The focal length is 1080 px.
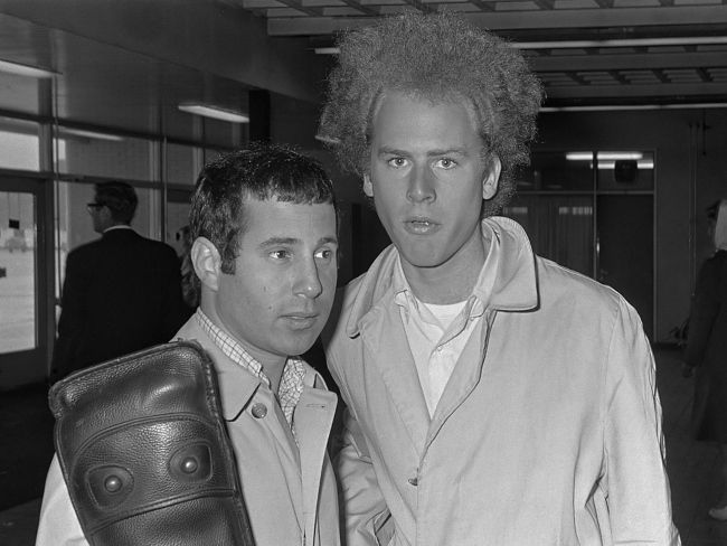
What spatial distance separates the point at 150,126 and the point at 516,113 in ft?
34.9

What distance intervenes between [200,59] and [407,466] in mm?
6633

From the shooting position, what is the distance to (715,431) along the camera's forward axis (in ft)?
21.1

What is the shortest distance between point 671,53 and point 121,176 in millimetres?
6146

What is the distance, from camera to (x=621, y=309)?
1.89m

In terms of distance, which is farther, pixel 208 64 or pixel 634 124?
pixel 634 124

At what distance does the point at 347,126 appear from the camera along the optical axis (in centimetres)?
223

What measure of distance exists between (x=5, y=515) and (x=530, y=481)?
199 inches

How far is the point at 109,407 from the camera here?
3.78 feet

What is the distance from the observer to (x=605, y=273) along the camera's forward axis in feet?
55.5

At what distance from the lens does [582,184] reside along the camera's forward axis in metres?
16.9

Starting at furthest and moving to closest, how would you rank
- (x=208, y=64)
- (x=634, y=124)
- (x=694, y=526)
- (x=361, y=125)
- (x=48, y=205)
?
1. (x=634, y=124)
2. (x=48, y=205)
3. (x=208, y=64)
4. (x=694, y=526)
5. (x=361, y=125)

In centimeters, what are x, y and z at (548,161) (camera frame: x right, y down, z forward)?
(291, -175, 1695)

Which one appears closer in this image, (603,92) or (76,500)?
(76,500)

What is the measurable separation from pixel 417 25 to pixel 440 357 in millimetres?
659

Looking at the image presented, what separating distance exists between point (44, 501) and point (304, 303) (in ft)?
1.50

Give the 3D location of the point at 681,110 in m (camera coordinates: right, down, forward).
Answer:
(4.73, -2.42, 16.02)

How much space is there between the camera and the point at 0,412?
10242 millimetres

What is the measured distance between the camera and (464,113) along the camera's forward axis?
1.93 meters

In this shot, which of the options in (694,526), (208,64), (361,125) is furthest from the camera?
(208,64)

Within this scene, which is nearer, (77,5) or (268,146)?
(268,146)

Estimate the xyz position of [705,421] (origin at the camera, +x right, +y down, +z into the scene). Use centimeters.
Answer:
(204, 89, 645)

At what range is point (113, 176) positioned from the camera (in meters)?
12.2
